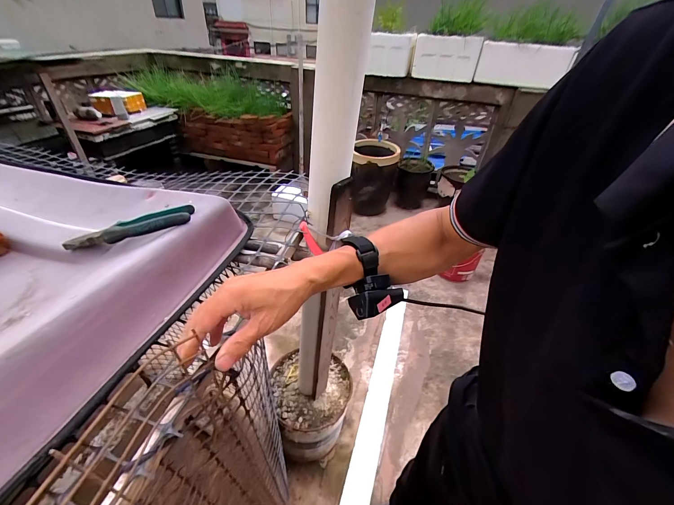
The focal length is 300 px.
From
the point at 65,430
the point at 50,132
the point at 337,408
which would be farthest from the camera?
the point at 50,132

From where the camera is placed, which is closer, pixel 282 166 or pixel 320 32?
pixel 320 32

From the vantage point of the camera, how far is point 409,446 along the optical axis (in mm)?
1168

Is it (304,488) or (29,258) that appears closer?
(29,258)

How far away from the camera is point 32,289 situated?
16.58 inches

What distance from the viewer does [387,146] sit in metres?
2.531

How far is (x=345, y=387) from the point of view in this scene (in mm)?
1018

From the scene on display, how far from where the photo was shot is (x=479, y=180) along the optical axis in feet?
1.030

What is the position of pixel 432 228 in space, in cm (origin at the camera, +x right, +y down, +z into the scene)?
(12.3, -3.1, 38.1)

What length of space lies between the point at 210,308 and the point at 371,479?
3.810 ft

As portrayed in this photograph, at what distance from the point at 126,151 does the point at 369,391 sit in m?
2.514

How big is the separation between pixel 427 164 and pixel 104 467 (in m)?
2.835

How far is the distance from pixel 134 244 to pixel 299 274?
0.286 metres

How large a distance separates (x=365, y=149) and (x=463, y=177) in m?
0.824

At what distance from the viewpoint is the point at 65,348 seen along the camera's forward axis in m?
0.300

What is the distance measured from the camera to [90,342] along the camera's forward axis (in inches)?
12.38

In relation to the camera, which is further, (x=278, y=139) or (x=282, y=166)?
(x=282, y=166)

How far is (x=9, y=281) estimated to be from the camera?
448 millimetres

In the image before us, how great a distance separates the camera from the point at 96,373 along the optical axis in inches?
12.17

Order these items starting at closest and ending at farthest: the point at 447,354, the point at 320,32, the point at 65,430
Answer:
1. the point at 65,430
2. the point at 320,32
3. the point at 447,354

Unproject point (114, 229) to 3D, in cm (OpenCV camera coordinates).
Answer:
(-33.1, -3.5, 44.1)

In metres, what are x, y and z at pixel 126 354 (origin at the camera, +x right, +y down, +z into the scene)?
(-0.238, 0.115, 0.333)

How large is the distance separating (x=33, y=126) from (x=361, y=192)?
229.8 cm
